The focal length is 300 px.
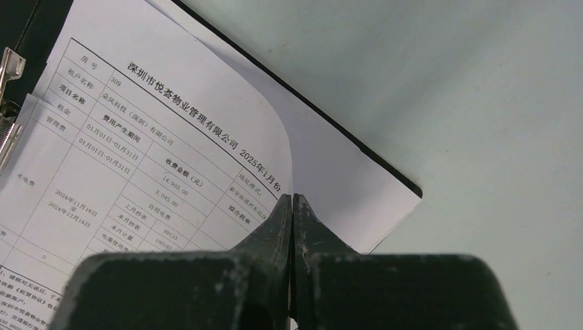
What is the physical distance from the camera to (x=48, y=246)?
0.190 meters

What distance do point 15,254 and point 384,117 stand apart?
0.817 ft

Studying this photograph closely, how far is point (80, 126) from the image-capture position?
0.169 m

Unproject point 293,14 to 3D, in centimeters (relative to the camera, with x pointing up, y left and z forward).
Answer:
(7.9, 0.0, 15.3)

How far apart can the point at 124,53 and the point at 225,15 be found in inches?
2.30

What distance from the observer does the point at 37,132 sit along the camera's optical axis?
170 millimetres

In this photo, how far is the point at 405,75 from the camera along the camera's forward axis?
6.29 inches

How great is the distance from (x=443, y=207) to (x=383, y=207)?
0.123ft

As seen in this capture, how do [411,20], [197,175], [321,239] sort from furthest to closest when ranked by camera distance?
1. [197,175]
2. [411,20]
3. [321,239]

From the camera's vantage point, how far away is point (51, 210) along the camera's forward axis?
7.21 inches

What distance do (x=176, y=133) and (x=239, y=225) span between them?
0.218ft

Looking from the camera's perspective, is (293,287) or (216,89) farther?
(216,89)

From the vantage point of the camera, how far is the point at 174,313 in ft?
0.098

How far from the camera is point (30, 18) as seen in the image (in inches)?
6.19

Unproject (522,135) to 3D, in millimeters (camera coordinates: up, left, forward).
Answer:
(17, -130, 167)

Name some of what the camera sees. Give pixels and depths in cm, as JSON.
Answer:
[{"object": "files", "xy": [137, 137], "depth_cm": 17.0}]

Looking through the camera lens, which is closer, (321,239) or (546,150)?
(321,239)

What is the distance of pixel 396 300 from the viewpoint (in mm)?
31
